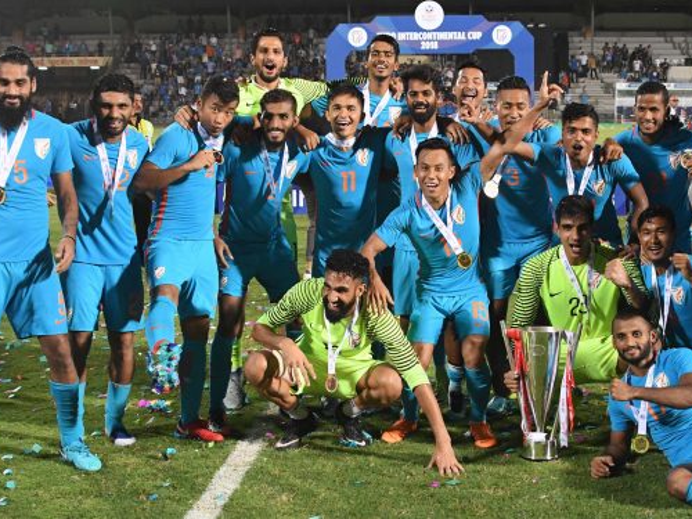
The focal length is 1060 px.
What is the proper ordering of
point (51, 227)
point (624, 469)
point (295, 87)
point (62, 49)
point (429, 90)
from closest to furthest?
point (624, 469) → point (429, 90) → point (295, 87) → point (51, 227) → point (62, 49)

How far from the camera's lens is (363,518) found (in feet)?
15.7

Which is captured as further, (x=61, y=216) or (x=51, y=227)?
(x=51, y=227)

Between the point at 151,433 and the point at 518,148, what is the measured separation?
9.10 feet

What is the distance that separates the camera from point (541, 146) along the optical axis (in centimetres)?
663

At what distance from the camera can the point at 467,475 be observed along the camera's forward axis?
5367 mm

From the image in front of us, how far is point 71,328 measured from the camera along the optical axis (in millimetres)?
5894

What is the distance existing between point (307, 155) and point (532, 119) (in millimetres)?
1460

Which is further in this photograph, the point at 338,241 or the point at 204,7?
the point at 204,7

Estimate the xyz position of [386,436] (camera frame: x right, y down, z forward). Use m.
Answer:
(0.23, 1.01, 6.01)

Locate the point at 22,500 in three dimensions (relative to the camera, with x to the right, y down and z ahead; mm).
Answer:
(-1544, 1153, 5165)

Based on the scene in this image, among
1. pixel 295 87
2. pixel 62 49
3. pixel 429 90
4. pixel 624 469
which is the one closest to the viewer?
pixel 624 469

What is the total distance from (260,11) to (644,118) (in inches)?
1904

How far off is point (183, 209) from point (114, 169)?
18.0 inches

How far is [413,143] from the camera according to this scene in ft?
21.6

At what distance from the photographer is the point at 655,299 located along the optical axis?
19.6ft

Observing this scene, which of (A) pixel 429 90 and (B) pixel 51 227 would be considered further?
(B) pixel 51 227

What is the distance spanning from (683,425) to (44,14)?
5357 centimetres

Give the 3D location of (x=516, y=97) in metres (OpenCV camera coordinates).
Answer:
(1.08, -1.02, 6.63)

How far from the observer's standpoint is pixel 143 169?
20.0 feet

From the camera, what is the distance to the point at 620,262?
5871 millimetres

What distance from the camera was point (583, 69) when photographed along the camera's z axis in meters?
46.7

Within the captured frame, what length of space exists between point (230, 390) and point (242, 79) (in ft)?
7.28
